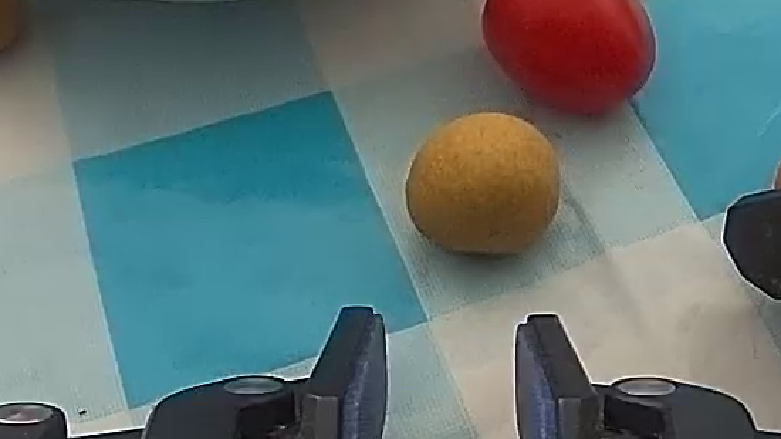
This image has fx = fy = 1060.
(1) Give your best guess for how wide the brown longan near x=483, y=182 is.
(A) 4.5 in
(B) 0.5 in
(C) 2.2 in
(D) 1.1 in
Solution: (D)
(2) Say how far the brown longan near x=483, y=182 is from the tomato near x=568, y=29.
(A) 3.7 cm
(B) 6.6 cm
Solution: (A)
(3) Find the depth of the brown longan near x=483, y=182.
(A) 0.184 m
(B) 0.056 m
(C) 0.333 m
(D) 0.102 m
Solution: (A)
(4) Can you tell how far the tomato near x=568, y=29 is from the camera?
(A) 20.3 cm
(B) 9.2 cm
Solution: (A)
